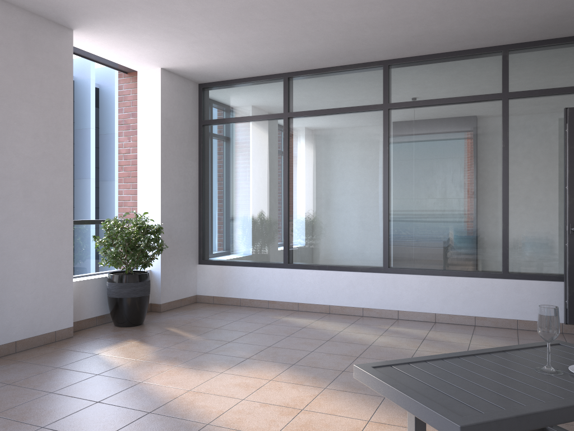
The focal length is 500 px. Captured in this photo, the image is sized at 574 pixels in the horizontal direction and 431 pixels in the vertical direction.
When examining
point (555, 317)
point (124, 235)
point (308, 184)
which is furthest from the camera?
point (308, 184)

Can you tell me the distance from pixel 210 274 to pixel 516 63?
14.1ft

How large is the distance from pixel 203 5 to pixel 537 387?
367 cm

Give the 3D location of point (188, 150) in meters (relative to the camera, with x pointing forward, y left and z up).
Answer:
(6.40, 1.27, 0.84)

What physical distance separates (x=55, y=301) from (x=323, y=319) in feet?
8.96

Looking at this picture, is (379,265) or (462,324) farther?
(379,265)

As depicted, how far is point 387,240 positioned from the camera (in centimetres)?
559

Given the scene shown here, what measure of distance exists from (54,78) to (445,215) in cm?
411

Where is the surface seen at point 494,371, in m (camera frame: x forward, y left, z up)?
(2.18, -0.91, -0.68)

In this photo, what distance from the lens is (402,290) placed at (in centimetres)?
549

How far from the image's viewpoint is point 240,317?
562cm

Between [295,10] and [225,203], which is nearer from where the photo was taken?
[295,10]

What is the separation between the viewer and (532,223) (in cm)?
502

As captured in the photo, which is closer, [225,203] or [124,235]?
[124,235]

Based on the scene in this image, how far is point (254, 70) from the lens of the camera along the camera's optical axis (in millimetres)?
6004

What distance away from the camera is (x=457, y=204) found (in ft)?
17.4

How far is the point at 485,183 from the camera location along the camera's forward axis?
520cm

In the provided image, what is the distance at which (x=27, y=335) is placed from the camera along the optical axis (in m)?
4.26

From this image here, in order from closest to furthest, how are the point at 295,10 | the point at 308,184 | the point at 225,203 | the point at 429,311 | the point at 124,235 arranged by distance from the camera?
the point at 295,10
the point at 124,235
the point at 429,311
the point at 308,184
the point at 225,203

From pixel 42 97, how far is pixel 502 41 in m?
4.44

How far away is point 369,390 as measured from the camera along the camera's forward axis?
10.7 ft

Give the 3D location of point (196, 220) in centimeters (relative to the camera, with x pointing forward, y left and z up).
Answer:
(657, 120, -6)

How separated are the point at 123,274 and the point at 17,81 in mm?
2079
